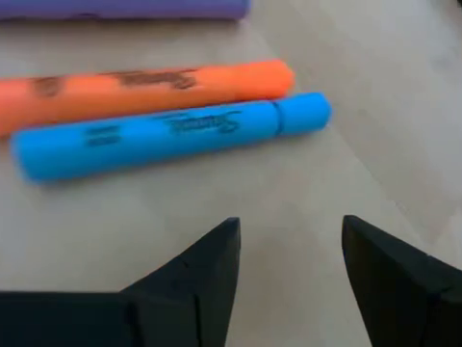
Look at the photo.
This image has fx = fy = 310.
to point at the blue marker seen at (67, 150) how must the gripper move in left right and up down
71 millimeters to the left and 29 millimeters up
For the fingers to point straight at the orange marker seen at (1, 106), how much horizontal and vertical travel is needed?
90 millimeters to the left and 42 millimeters up
